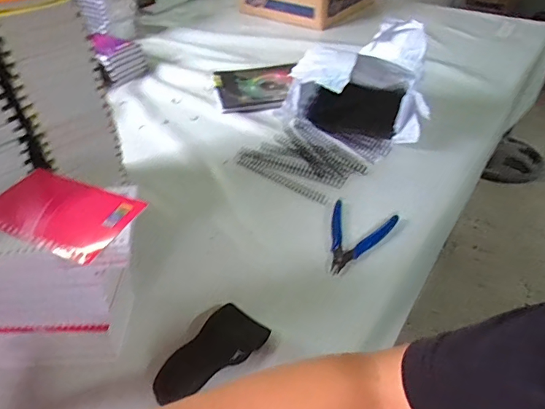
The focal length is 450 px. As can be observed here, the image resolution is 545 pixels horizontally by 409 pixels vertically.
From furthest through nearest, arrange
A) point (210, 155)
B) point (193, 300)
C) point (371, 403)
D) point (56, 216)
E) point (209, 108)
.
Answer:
point (209, 108)
point (210, 155)
point (193, 300)
point (56, 216)
point (371, 403)

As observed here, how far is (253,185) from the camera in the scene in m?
0.66

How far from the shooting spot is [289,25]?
1134 mm

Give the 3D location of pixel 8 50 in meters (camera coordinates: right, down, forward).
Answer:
(-0.249, -0.145, 0.427)

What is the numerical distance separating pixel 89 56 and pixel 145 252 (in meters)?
0.23

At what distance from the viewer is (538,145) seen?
214.8 cm

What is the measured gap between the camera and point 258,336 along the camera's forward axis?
0.46 m

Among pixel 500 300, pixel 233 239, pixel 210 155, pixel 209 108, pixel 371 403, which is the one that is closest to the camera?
pixel 371 403

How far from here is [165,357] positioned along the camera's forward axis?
1.441ft

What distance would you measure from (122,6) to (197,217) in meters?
0.67

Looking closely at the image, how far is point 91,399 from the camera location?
0.42 meters

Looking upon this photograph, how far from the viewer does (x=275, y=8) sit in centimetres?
113.8

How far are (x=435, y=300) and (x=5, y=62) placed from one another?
1.34 metres

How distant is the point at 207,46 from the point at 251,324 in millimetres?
772

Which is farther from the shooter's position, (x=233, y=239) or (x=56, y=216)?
(x=233, y=239)

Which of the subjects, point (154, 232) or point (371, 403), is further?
point (154, 232)

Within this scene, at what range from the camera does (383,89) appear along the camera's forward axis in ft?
2.48

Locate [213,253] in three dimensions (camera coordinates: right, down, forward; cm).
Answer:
(-7.2, 6.1, 55.7)

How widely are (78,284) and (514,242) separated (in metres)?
1.63

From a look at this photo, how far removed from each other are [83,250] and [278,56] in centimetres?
74.8

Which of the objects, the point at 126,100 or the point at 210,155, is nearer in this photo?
the point at 210,155

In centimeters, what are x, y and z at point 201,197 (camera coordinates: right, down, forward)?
(-10.1, -1.0, 64.4)

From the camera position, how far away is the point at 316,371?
0.932 ft
